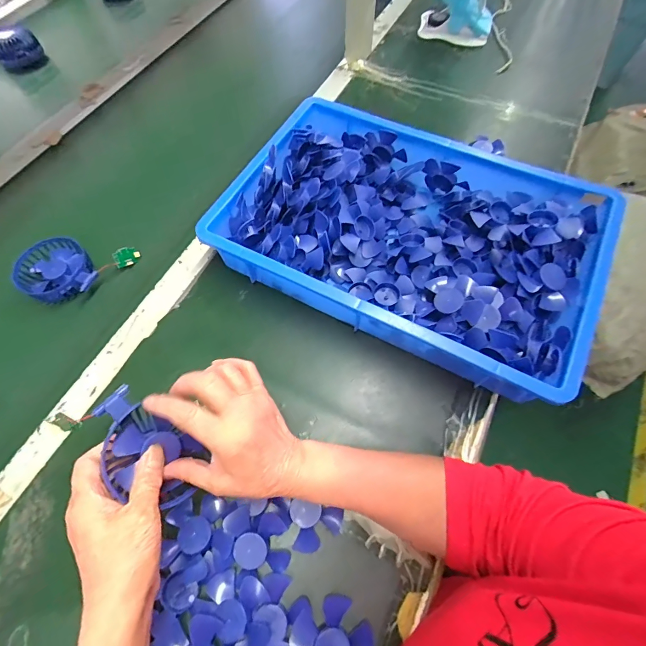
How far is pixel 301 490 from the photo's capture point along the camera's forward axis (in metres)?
0.313

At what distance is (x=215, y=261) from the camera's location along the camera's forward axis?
0.499m

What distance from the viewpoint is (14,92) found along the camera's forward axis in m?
0.758

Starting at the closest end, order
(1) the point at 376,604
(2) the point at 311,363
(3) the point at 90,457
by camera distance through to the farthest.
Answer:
(3) the point at 90,457
(1) the point at 376,604
(2) the point at 311,363

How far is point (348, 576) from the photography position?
347mm

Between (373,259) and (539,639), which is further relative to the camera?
(373,259)

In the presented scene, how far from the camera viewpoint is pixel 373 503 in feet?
1.023

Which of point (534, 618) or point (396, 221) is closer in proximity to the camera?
point (534, 618)

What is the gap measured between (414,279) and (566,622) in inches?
13.07

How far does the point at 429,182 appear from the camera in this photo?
1.713 feet

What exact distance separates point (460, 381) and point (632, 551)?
0.210m

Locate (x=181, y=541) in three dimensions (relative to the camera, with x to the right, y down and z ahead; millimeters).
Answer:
(-133, 205, 343)

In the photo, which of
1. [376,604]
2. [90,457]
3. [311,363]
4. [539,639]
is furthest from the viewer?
[311,363]

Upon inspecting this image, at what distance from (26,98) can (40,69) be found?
2.60 inches

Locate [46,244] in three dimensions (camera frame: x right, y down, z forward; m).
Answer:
(-0.377, -0.108, 0.498)

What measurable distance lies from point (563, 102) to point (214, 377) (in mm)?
796

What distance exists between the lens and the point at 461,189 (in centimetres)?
49.1

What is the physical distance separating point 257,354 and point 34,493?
26.5 centimetres

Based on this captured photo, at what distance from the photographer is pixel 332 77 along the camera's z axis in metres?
0.664

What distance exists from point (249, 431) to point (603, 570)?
251 millimetres

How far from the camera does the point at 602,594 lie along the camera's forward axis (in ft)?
0.713

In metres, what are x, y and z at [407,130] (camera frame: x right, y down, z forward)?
(0.116, -0.265, 0.504)

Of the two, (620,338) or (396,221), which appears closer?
(396,221)
